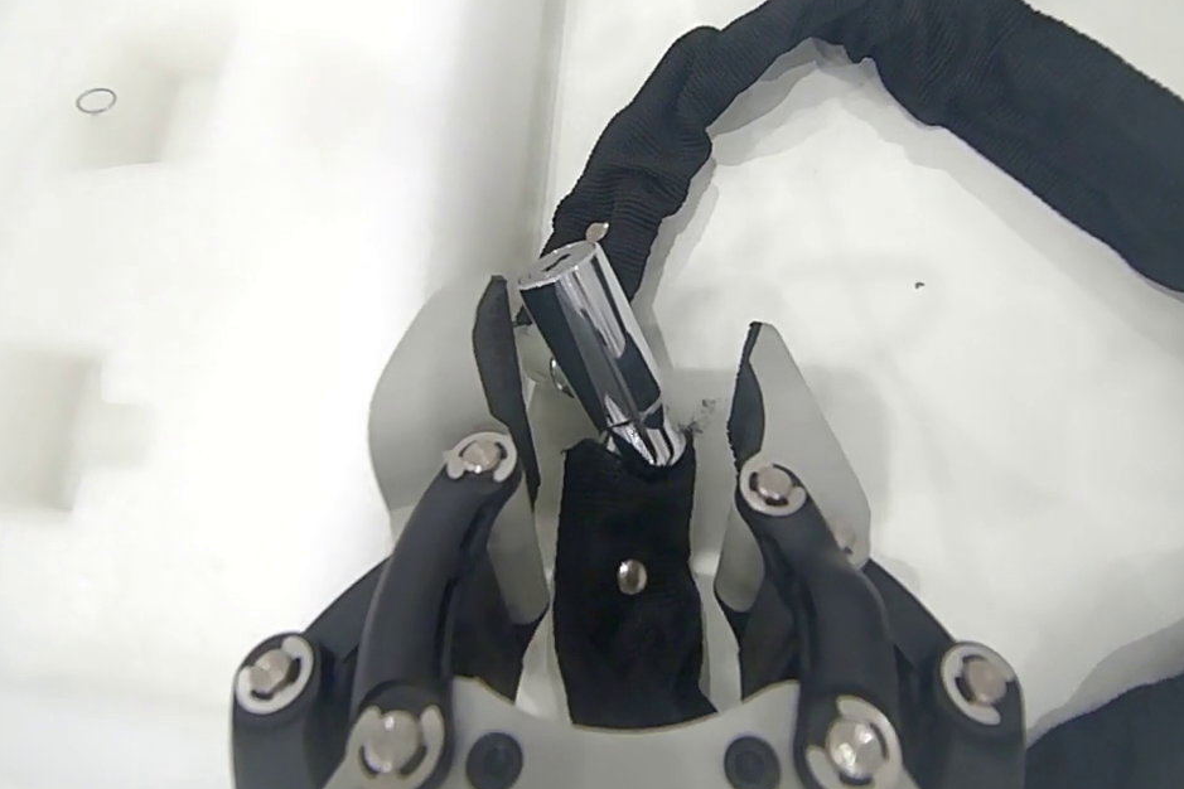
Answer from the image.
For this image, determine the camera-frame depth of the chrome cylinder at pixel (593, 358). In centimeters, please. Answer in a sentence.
The chrome cylinder at pixel (593, 358) sits 11.7 centimeters from the camera.
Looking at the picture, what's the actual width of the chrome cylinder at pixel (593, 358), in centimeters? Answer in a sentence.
The chrome cylinder at pixel (593, 358) is approximately 1.8 centimeters in width.
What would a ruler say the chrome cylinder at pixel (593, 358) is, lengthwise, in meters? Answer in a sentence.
End to end, the chrome cylinder at pixel (593, 358) spans about 0.045 meters.
